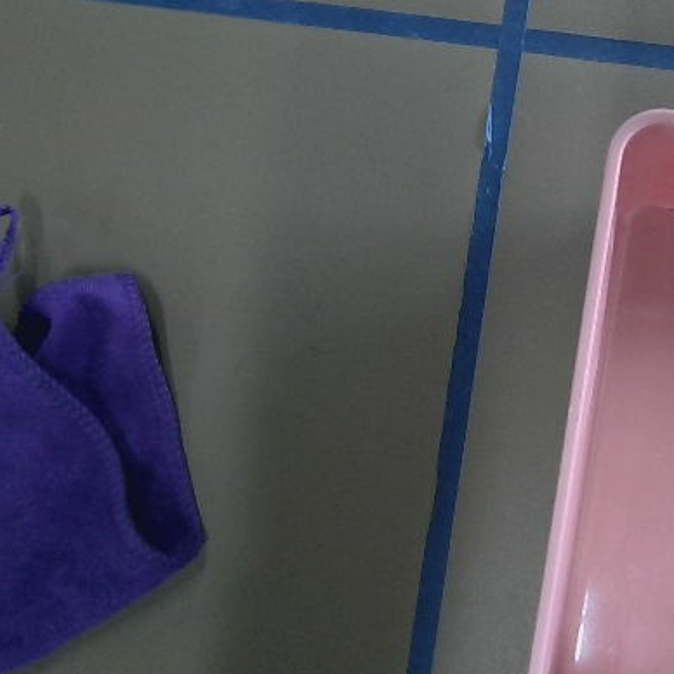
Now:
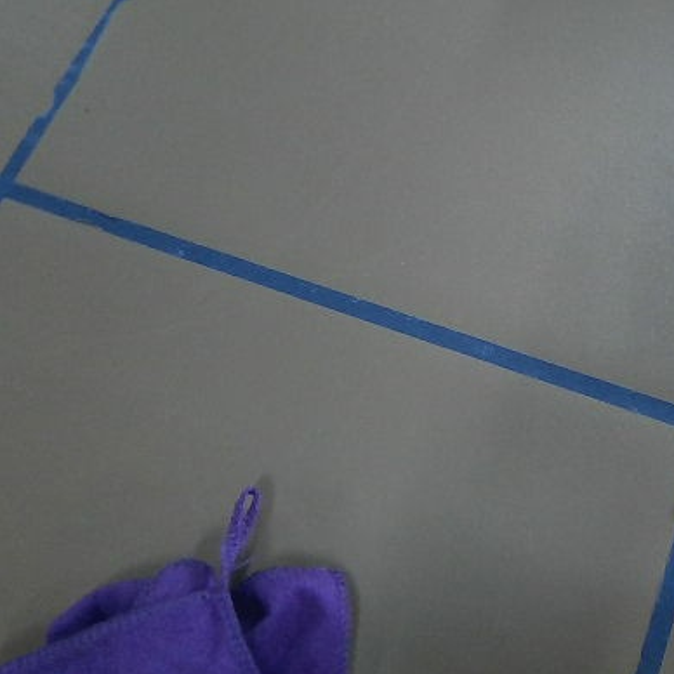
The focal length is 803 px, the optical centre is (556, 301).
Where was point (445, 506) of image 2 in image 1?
[227, 185]
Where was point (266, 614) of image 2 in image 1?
[50, 327]
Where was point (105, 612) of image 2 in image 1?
out of view
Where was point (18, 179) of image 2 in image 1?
out of view
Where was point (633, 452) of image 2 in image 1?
[420, 84]
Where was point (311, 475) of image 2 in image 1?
[75, 182]
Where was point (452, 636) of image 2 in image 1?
[264, 314]
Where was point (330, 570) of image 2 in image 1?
[120, 275]
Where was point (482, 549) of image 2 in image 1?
[276, 221]
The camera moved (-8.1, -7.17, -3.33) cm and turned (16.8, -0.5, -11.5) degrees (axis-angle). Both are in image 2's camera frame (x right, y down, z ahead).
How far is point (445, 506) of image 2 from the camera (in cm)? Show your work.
Match in image 1: (227, 185)
Lens distortion: small
Without the rotation = (227, 185) rotated by (-16.8, 0.5, 11.5) degrees = (244, 358)
Disparity in x = 244 - 445 = -201 px
Pixels from centre = 244 - 556 = -312 px
Depth = (focal length * move right - pixels from centre * move ahead) / disparity = (803 * (-8.1) - (-312) * (-3.33)) / (-201) = (-6504.3 - 1038.96) / (-201) = -7543.26 / (-201) = 37.5 cm
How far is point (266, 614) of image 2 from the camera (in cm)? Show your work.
Match in image 1: (50, 327)
Lens distortion: small
Without the rotation = (50, 327) rotated by (-16.8, 0.5, 11.5) degrees = (23, 462)
Disparity in x = 23 - 266 = -243 px
Pixels from centre = 23 - 556 = -533 px
Depth = (focal length * move right - pixels from centre * move ahead) / disparity = (803 * (-8.1) - (-533) * (-3.33)) / (-243) = (-6504.3 - 1774.89) / (-243) = -8279.19 / (-243) = 34.1 cm
